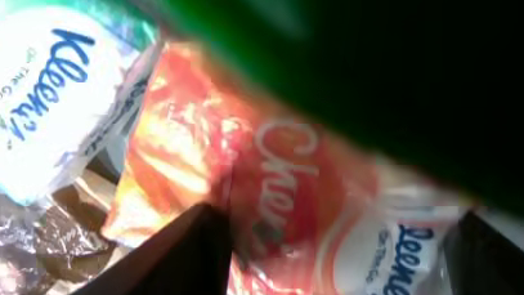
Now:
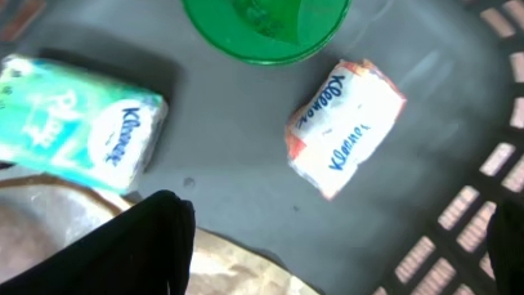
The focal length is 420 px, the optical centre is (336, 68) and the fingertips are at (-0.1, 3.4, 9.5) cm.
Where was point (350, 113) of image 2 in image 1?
out of view
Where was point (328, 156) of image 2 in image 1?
out of view
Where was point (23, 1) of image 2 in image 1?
out of view
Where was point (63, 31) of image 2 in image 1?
out of view
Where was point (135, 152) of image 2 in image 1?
[65, 137]
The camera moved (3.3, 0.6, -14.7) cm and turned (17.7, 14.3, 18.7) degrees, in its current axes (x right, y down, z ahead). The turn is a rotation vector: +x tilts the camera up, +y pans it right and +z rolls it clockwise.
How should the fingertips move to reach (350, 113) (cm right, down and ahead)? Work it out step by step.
Match in image 1: out of view, so can't triangulate
Estimated depth ≈ 16.9 cm
Right of the camera = (x − centre x) × depth / focal length = (350 − 336) × 16.9 / 420 = 0.6 cm
Down from the camera = (y − centre y) × depth / focal length = (113 − 68) × 16.9 / 420 = 1.8 cm
From the fingertips = (right, down, depth) − fingertips = (0.6, 1.8, 16.9) − (-0.1, 3.4, 9.5) = (0.7, -1.6, 7.4) cm
Would closing now pinch that exact spot? no
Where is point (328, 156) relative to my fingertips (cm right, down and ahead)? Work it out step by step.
Match in image 1: out of view, so can't triangulate
Estimated depth ≈ 16.6 cm
Right of the camera = (x − centre x) × depth / focal length = (328 − 336) × 16.6 / 420 = -0.3 cm
Down from the camera = (y − centre y) × depth / focal length = (156 − 68) × 16.6 / 420 = 3.5 cm
From the fingertips = (right, down, depth) − fingertips = (-0.3, 3.5, 16.6) − (-0.1, 3.4, 9.5) = (-0.2, 0.1, 7.1) cm
Would closing now pinch that exact spot? no
